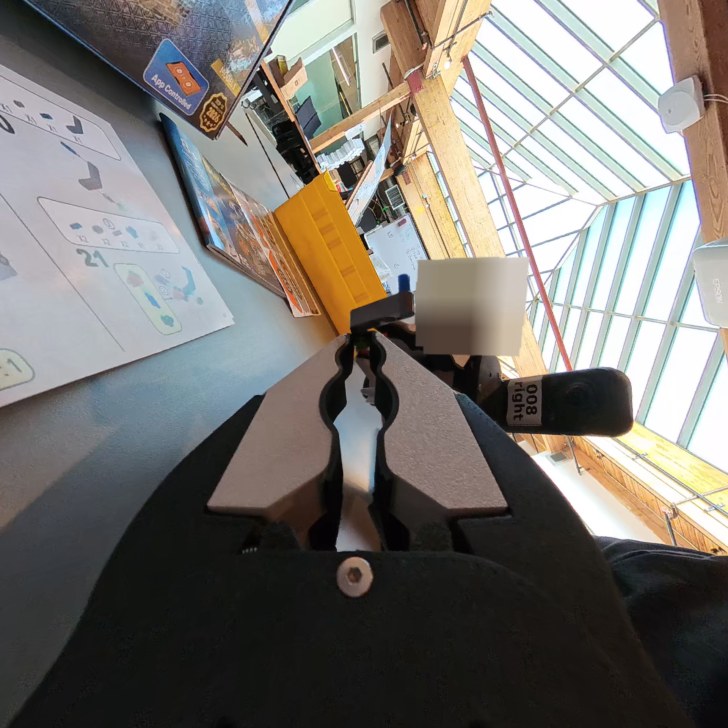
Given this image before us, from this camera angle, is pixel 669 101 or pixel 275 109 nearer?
pixel 669 101

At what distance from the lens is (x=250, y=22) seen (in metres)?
0.214

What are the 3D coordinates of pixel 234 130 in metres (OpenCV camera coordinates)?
(-0.200, -0.362, 0.473)

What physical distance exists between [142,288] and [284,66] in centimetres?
325.5

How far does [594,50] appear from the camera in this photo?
13.877 feet

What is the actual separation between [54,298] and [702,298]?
293.9cm

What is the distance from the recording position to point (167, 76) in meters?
0.189

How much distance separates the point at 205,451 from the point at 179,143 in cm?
27.2

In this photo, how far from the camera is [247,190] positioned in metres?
0.389

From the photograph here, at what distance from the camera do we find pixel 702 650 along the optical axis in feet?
0.753

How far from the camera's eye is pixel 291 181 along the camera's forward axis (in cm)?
91.8

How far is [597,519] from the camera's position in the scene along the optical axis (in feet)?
16.262

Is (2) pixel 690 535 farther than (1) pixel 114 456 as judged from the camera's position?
Yes

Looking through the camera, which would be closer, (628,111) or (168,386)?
(168,386)

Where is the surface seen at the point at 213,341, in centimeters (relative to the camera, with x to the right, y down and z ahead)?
(-8.7, -1.3, 17.7)

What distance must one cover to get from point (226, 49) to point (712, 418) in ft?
21.379

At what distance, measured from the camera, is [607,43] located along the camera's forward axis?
13.427ft

